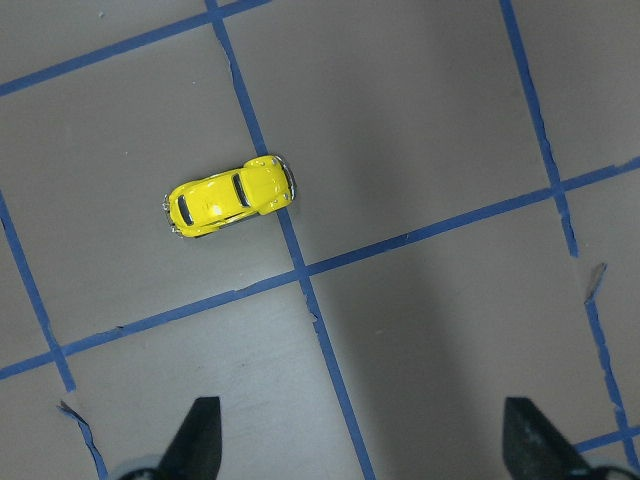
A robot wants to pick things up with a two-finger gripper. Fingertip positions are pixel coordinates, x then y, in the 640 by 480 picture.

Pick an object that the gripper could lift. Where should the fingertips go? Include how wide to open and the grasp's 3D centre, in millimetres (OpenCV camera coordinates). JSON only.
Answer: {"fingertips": [[216, 163], [241, 232]], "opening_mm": 64, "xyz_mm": [-84, -36, 409]}

